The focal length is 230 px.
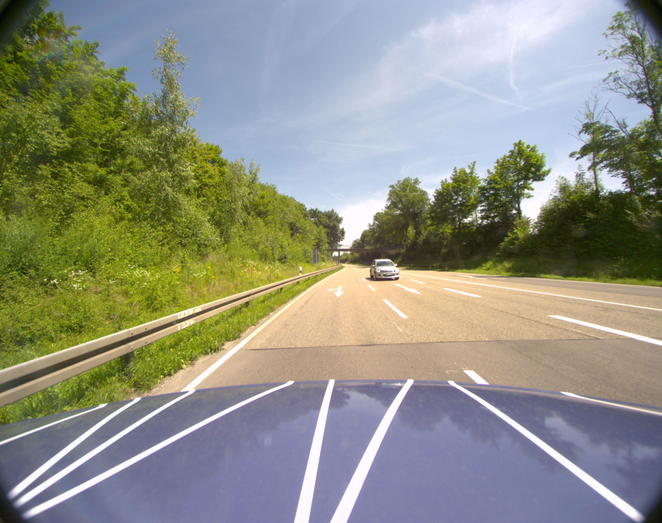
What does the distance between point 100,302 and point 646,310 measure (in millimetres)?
15371

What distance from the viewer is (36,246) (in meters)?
5.94

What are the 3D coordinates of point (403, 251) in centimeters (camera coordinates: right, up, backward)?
(1825, 320, -5955)

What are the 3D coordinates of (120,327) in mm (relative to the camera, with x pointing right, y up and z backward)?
(-5327, -1593, -5840)

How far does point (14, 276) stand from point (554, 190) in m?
33.4

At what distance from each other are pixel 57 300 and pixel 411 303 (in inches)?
386

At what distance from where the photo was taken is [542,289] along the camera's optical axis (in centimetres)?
1107

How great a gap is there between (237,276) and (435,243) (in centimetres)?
3842

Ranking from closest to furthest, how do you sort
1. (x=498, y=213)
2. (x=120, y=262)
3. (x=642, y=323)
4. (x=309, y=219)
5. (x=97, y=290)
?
(x=642, y=323) → (x=97, y=290) → (x=120, y=262) → (x=498, y=213) → (x=309, y=219)

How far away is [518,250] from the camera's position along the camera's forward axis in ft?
81.3

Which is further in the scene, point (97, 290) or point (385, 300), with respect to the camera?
point (385, 300)

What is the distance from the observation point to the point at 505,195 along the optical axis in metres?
29.3

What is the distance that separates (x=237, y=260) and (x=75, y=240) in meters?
10.8

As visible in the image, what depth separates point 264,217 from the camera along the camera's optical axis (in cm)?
3317

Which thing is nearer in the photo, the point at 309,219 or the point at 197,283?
the point at 197,283

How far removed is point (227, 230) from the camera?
796 inches

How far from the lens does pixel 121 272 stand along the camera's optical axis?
326 inches

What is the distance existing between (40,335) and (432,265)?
146 feet

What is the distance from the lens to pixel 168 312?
25.0ft

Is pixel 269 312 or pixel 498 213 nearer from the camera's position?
pixel 269 312

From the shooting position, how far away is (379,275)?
61.9 ft

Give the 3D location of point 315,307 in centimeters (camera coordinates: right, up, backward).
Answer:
(-65, -163, -876)

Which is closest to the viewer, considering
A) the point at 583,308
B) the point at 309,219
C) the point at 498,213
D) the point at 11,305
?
the point at 11,305
